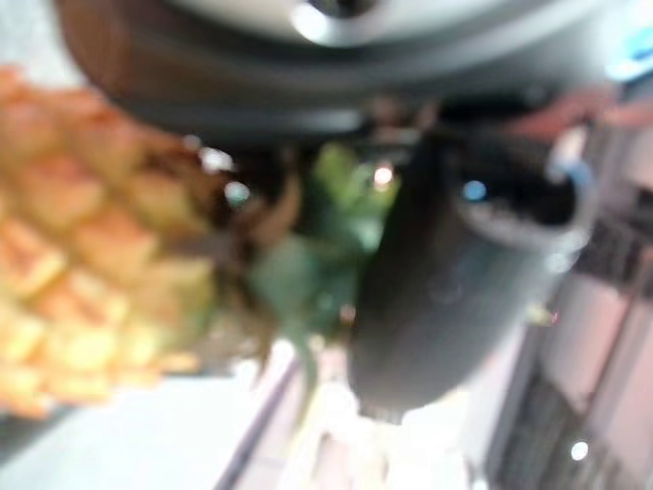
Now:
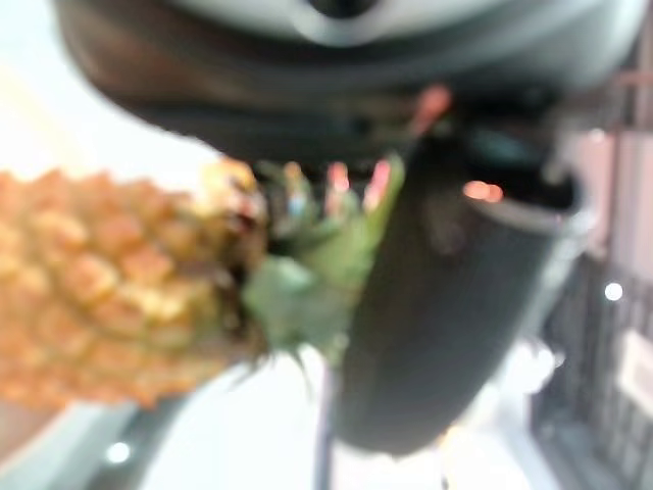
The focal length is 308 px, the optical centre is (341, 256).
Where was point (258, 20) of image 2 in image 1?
on the gripper
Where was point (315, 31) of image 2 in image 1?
moved
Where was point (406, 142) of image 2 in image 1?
on the gripper
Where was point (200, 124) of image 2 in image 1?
on the gripper
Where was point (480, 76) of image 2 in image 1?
on the gripper
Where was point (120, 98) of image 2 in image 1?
on the gripper
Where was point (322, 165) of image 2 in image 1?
on the gripper
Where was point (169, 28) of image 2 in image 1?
on the gripper
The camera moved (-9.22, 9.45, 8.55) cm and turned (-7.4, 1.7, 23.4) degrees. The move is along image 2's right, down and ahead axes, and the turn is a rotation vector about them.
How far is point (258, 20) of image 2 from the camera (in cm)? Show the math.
In image 1: it moves with the camera, so can't triangulate
Depth ≈ 4.0 cm
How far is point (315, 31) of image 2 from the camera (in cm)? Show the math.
In image 1: it moved, so can't triangulate
Depth ≈ 4.2 cm
